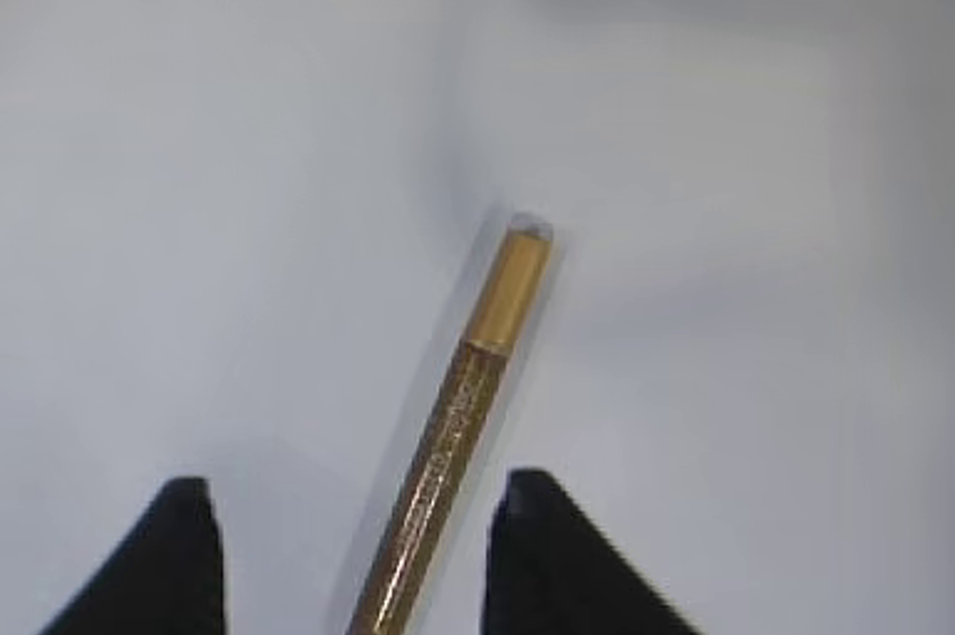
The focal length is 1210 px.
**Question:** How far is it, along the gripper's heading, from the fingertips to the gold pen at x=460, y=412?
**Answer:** Something like 0.175 m.

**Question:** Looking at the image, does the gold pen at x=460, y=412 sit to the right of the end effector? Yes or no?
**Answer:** yes

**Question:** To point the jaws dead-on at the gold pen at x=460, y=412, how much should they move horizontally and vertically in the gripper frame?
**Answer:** It's 0.033 m right and 0.098 m down.

